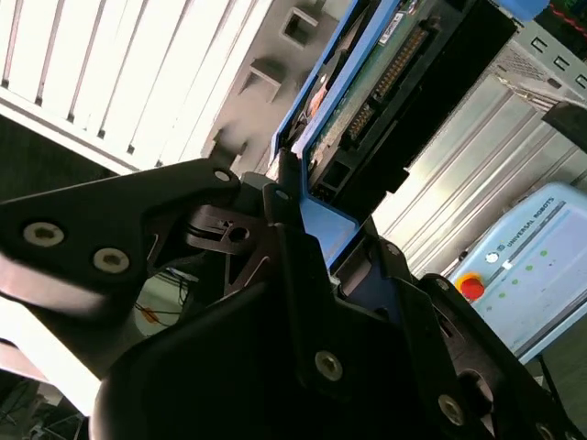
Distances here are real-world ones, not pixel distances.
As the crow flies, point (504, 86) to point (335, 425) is 463 millimetres.
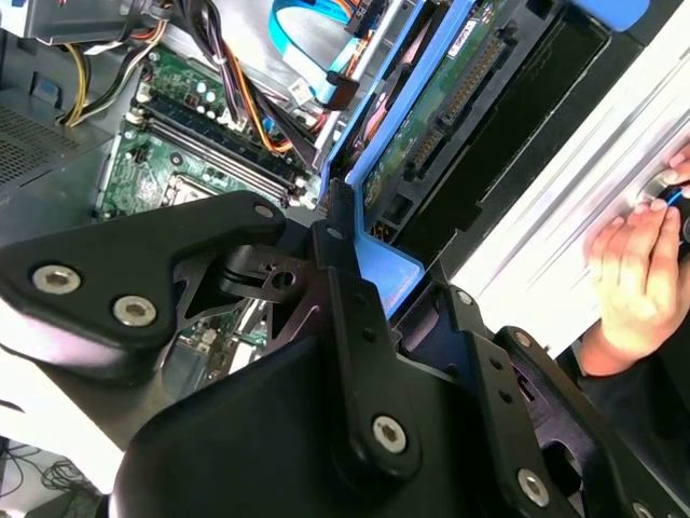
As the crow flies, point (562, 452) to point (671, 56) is 389 millimetres.
